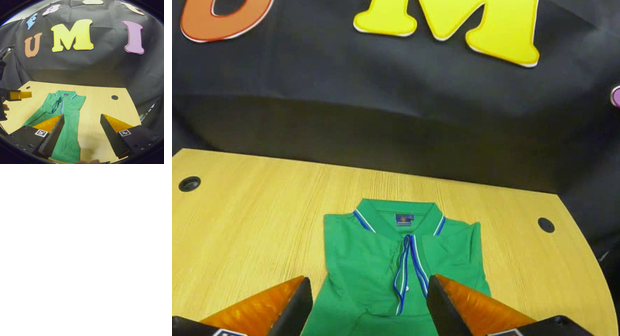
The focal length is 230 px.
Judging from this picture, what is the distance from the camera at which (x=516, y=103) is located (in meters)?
0.416

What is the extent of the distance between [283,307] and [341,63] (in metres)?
0.391

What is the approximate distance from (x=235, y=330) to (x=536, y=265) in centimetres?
49.8

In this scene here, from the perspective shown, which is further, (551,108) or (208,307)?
(551,108)

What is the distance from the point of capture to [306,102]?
1.278 ft

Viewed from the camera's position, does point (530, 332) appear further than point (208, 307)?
No

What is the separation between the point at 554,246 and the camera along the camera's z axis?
0.411 metres

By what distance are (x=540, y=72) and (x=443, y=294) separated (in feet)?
1.630

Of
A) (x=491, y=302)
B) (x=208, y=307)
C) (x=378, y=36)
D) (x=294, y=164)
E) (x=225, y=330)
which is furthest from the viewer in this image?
(x=294, y=164)

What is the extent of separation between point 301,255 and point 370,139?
11.32 inches

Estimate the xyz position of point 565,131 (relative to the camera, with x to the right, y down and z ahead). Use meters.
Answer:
(0.420, -0.121, 0.435)

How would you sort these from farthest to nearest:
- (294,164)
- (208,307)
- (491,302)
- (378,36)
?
(294,164), (378,36), (208,307), (491,302)

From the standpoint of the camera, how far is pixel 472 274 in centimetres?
31.8

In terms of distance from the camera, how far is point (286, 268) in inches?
11.23

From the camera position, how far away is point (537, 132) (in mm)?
445

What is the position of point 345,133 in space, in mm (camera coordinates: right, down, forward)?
(-102, -83, 447)

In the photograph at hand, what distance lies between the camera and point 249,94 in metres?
0.356

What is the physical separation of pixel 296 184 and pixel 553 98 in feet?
1.992

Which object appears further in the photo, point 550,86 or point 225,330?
point 550,86

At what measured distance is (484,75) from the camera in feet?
1.224

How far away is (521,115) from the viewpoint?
427 millimetres

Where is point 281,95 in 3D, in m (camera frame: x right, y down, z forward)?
(-0.212, -0.165, 0.371)

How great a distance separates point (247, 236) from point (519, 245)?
1.783ft
